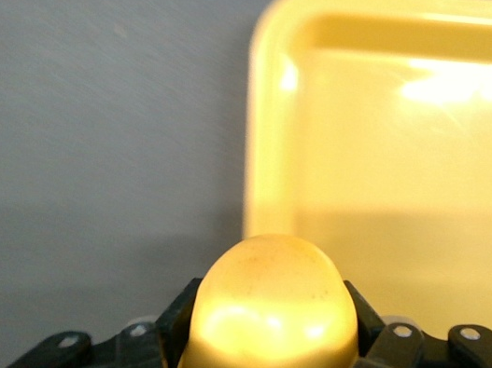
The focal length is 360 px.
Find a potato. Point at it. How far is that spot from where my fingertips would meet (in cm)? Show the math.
Where the fingertips would meet: at (273, 309), depth ≈ 16.4 cm
Potato: at (267, 319), depth ≈ 11.1 cm
Forward = object depth - fingertip depth = 11.1 - 16.4 = -5.3 cm
Right of the fingertips ≈ 0.2 cm
Down from the fingertips ≈ -1.7 cm
Straight-line distance = √(forward² + right² + down²) = √((-5.3)² + 0.2² + (-1.7)²) = 5.6 cm
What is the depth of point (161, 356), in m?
0.10
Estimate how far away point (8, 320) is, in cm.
19.5
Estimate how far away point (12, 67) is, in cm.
18.6
